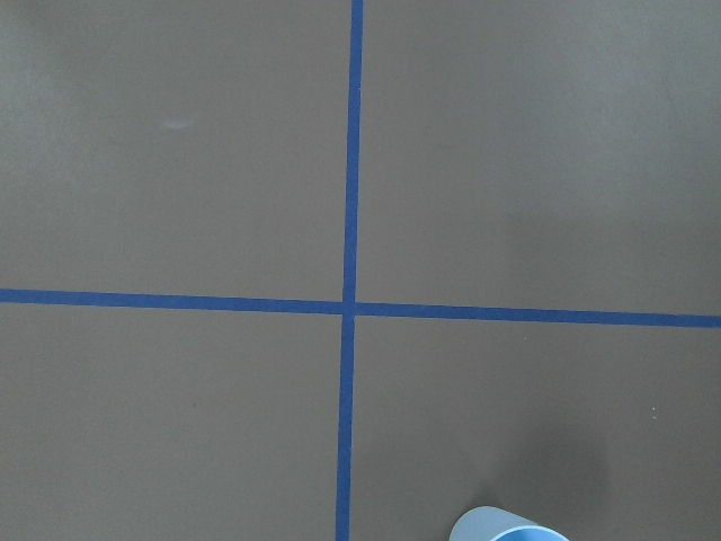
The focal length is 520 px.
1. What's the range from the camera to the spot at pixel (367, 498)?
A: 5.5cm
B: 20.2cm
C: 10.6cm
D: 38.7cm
D
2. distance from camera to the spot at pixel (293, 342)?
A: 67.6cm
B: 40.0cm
B
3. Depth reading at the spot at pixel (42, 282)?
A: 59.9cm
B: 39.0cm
B
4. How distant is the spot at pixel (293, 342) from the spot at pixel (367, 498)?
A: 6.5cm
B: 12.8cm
B
